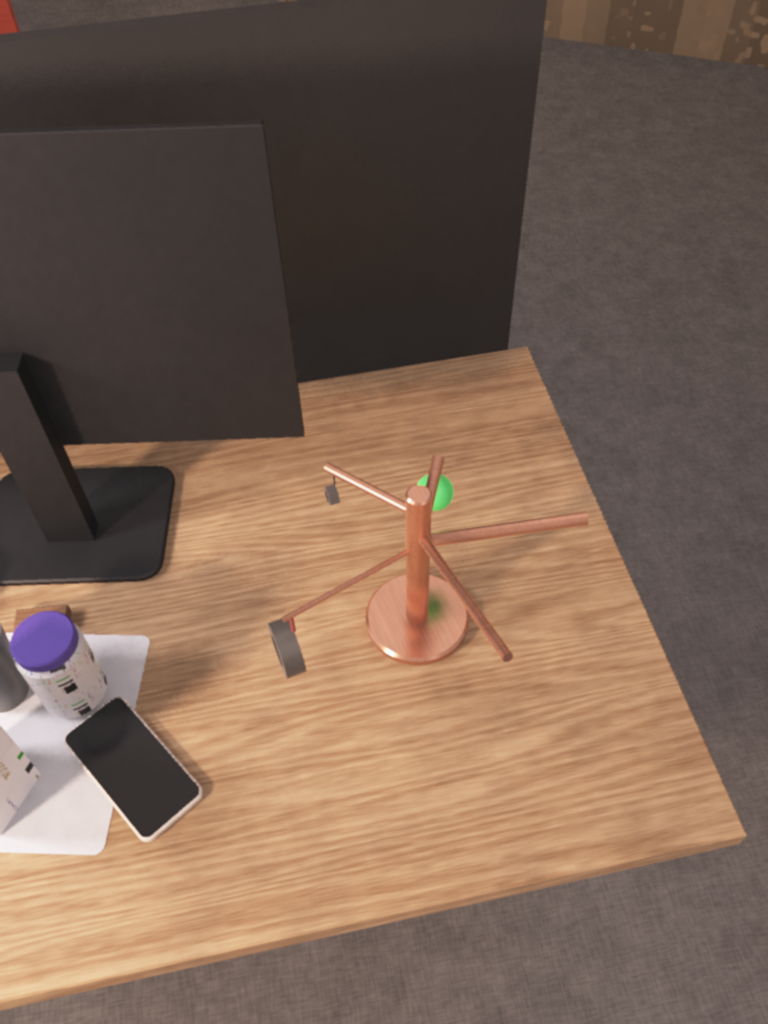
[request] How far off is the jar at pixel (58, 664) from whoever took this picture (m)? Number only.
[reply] 0.862
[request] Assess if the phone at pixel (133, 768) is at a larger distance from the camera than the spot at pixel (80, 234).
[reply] Yes.
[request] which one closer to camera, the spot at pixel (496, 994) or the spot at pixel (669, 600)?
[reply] spot at pixel (496, 994)
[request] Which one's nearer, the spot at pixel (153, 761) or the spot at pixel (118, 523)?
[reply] spot at pixel (153, 761)
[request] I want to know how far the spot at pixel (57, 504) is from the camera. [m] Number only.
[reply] 1.014
